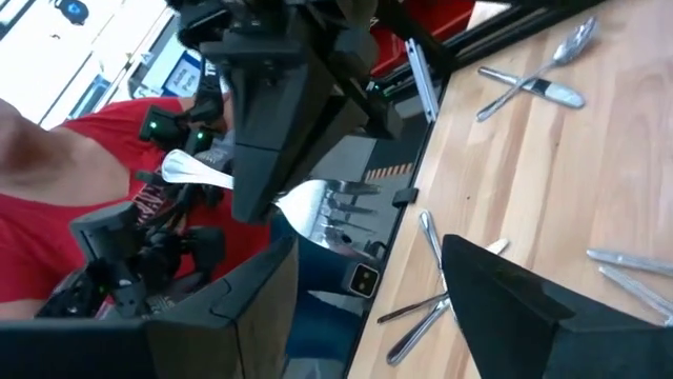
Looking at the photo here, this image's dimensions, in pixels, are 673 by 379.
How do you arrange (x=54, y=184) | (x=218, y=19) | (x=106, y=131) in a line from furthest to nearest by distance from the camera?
(x=106, y=131) > (x=54, y=184) > (x=218, y=19)

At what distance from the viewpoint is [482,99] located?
21.62 inches

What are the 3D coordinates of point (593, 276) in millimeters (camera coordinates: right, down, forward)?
(230, 75, 302)

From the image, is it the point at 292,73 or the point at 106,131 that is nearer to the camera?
the point at 292,73

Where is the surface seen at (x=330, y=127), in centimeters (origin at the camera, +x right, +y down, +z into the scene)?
(-0.3, -3.1, 16.4)

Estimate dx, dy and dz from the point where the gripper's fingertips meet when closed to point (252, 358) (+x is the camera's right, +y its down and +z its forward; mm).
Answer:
(-27, 15, -42)

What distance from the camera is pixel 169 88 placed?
3.102m

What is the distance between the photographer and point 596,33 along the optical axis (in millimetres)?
428

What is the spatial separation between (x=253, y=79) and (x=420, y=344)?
1.258ft

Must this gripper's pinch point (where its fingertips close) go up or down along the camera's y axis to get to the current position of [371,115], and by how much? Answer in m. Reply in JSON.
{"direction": "up", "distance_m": 0.065}

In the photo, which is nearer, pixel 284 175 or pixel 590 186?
pixel 284 175

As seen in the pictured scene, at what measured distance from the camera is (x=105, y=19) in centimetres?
346.1

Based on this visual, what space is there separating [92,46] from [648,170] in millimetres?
4408

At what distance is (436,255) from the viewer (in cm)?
46.3

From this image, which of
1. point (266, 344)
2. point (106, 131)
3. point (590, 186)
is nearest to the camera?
point (266, 344)

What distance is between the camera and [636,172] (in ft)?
1.031

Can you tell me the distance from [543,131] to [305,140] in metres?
0.383

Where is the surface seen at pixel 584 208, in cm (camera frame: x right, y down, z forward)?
(24.7, 1.6, 33.7)

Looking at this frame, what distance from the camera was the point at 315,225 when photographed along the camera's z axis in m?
0.137

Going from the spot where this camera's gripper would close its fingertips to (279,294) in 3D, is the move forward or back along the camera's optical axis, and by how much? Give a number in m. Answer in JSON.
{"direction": "back", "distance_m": 0.026}

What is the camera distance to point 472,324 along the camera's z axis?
0.086 meters

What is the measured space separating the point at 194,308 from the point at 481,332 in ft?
0.215

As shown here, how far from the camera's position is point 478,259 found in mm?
88

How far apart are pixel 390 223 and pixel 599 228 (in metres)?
0.318

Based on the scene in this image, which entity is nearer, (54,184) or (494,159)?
(494,159)

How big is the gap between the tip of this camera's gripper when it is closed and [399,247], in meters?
0.450

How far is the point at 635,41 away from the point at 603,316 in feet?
1.541
